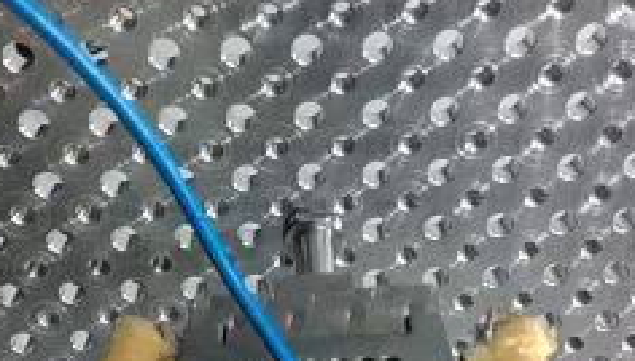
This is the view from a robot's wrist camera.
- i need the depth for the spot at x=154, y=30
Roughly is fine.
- Depth: 23 centimetres.
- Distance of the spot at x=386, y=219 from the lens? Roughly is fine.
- Roughly 26 centimetres from the viewpoint.
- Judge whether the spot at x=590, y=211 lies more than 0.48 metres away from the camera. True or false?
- false
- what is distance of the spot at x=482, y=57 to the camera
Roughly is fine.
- It's about 23 centimetres away.
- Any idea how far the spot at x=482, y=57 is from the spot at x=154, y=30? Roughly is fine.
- Around 9 centimetres.
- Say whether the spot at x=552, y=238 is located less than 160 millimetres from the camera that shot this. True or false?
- false
